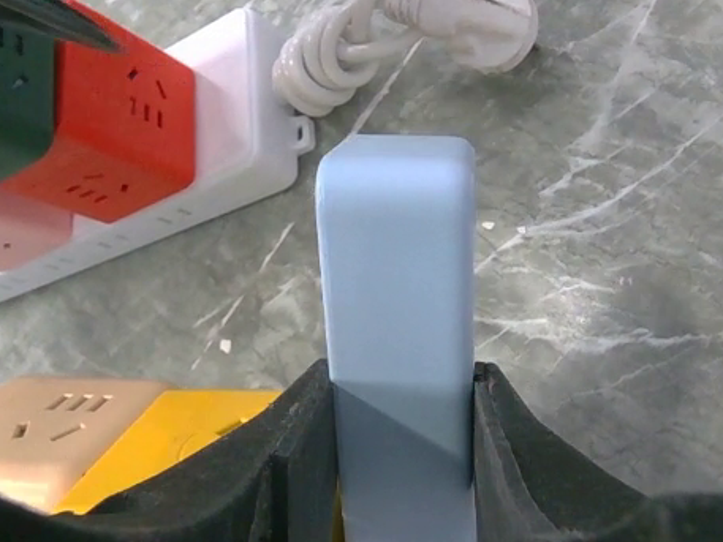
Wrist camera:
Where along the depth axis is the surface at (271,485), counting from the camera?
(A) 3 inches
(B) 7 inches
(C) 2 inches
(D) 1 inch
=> (A) 3 inches
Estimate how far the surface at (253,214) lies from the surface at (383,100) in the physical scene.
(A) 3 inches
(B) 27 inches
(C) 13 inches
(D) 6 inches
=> (A) 3 inches
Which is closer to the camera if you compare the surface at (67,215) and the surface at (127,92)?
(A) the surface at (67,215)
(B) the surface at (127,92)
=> (B) the surface at (127,92)
